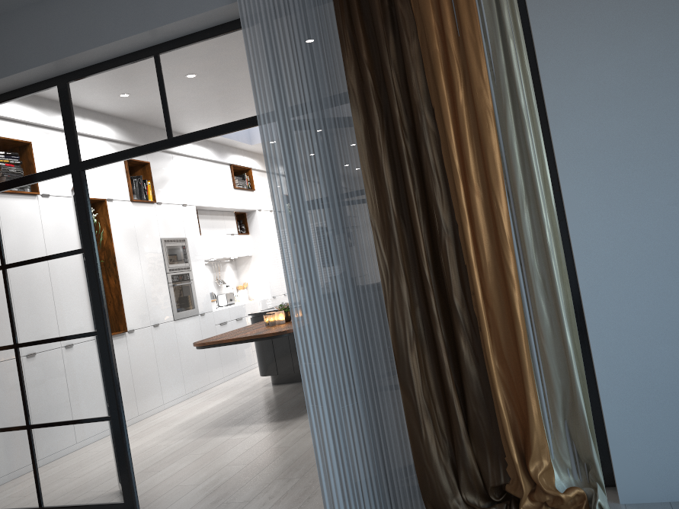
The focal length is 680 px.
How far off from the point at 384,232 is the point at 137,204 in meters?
5.29

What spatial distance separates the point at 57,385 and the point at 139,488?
0.94 metres

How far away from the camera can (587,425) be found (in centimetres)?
291

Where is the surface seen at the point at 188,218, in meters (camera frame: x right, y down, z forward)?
(-1.98, -0.47, 8.80)

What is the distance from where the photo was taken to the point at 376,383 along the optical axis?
10.8 ft

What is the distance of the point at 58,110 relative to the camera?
4.13 meters

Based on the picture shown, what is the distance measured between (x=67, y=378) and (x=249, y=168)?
7.03m

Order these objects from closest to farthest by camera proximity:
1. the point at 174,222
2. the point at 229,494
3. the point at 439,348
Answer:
the point at 439,348 → the point at 229,494 → the point at 174,222

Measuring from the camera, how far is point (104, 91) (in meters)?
4.02

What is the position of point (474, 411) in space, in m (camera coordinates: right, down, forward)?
(0.61, 0.71, 3.08)

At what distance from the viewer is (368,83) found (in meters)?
3.15

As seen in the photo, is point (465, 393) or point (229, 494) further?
point (229, 494)

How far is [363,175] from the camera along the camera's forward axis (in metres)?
3.14

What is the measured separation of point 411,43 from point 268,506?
257 centimetres

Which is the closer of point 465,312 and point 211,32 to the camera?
point 465,312

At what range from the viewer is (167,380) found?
771 cm

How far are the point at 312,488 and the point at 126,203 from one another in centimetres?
465

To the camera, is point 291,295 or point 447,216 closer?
point 447,216

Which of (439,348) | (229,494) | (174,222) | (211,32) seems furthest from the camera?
(174,222)

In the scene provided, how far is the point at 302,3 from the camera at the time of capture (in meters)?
3.37

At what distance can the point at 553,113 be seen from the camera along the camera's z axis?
306 cm

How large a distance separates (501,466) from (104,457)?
2429 mm

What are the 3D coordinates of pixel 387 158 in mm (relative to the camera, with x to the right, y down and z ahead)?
(223, -450, 3151)
